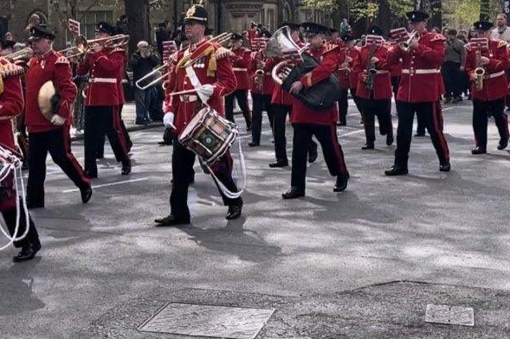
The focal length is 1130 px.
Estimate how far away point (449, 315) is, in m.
7.020
